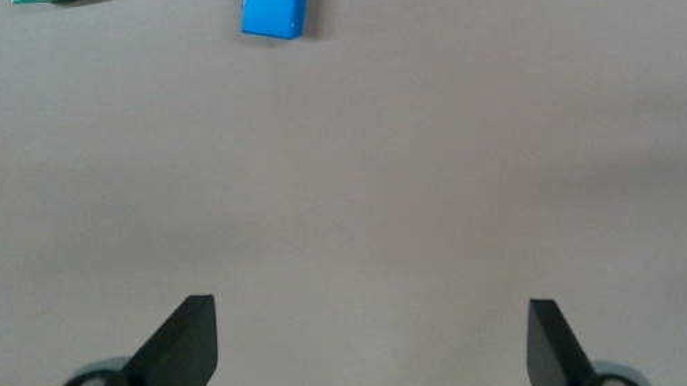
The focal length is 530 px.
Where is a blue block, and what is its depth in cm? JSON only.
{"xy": [274, 13], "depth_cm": 49.6}
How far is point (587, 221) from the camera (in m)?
0.586
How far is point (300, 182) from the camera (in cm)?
58.1
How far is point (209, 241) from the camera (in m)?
0.600
